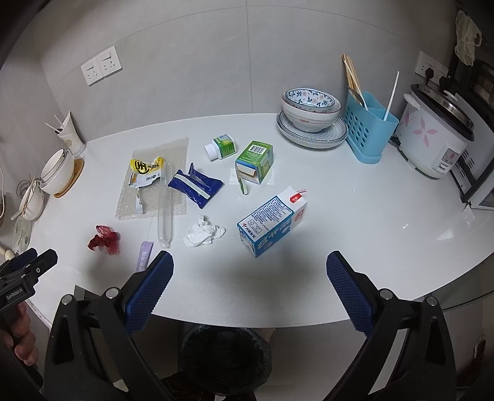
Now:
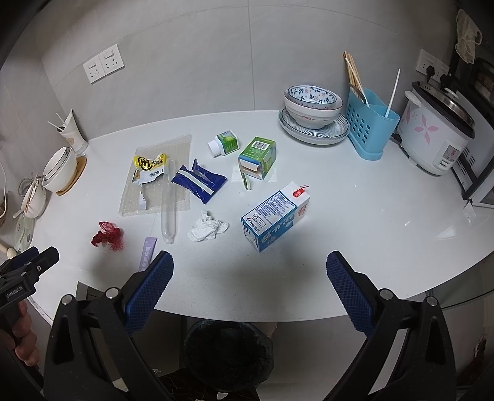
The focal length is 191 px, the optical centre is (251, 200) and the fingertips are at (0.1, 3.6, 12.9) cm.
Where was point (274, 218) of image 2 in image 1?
[271, 223]
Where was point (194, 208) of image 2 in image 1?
[191, 212]
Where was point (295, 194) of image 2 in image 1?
[292, 200]
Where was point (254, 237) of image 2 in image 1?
[250, 243]
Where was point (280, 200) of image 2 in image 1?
[277, 205]
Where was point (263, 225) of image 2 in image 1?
[259, 231]
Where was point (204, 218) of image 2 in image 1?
[200, 223]
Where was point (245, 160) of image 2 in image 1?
[242, 164]
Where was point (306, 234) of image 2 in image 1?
[304, 239]
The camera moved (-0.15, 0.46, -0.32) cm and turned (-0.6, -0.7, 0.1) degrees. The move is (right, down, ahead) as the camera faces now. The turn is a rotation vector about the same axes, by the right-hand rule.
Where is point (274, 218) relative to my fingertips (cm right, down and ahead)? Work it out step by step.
In image 1: (271, 223)
Lens distortion: small
Corrected for the turn = (271, 223) rotated by (0.6, 0.7, -0.1) degrees = (273, 221)
Parallax in y = 221 - 218 = 3 px, too small to triangulate
Depth ~ 27.1 cm
Right of the camera = (x - centre x) * depth / focal length = (274 - 251) * 27.1 / 191 = 3.3 cm
Down from the camera = (y - centre y) * depth / focal length = (218 - 200) * 27.1 / 191 = 2.6 cm
Offset = (right, down, depth) - fingertips = (3.3, 2.6, 27.1) - (0.1, 3.6, 12.9) = (3.2, -1.0, 14.2) cm
Between the fingers? no
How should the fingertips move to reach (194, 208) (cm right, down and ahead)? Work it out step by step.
In image 1: (191, 212)
Lens distortion: small
Corrected for the turn = (191, 212) rotated by (0.6, 0.7, -0.1) degrees = (194, 210)
Parallax in y = 210 - 208 = 2 px, too small to triangulate
Depth ~ 36.3 cm
Right of the camera ~ -11.1 cm
Down from the camera ~ 1.5 cm
Offset = (right, down, depth) - fingertips = (-11.1, 1.5, 36.3) - (0.1, 3.6, 12.9) = (-11.2, -2.1, 23.4) cm
Between the fingers? no
